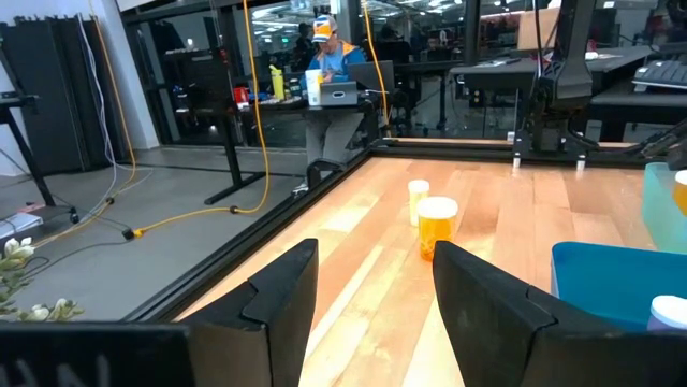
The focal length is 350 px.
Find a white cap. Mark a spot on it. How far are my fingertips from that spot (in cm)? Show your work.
Where the fingertips would meet: at (379, 257), depth ≈ 11.0 cm
White cap: at (437, 208), depth ≈ 39.0 cm
Forward = object depth − fingertip depth = 39.0 − 11.0 = 28.0 cm
Right of the fingertips ≈ 9.2 cm
Down from the fingertips ≈ -0.7 cm
Total distance = √(forward² + right² + down²) = √(28.0² + 9.2² + (-0.7)²) = 29.5 cm
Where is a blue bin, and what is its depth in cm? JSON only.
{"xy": [609, 278], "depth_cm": 29.3}
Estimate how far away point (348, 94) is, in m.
2.152
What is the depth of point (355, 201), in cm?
58.9
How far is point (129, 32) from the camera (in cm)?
393.6
